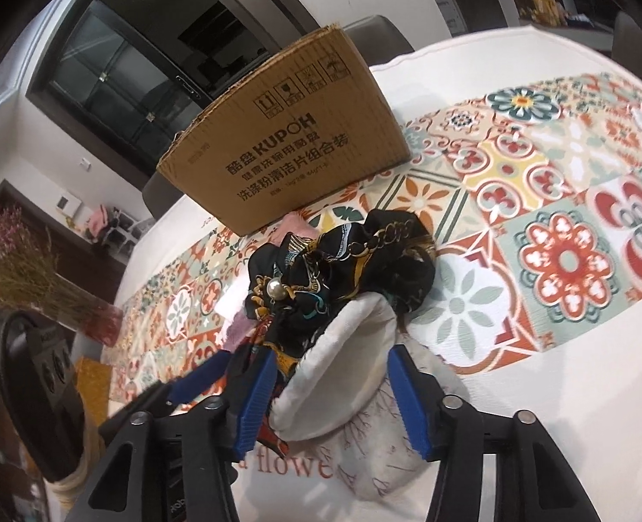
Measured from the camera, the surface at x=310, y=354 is 0.127 m away.
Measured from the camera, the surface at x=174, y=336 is 0.343 m away.
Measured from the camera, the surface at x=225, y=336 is 0.264 m away.
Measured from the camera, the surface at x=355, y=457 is 0.124 m away.
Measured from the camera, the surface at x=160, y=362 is 0.338 m away.
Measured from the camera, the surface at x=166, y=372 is 0.316 m away.
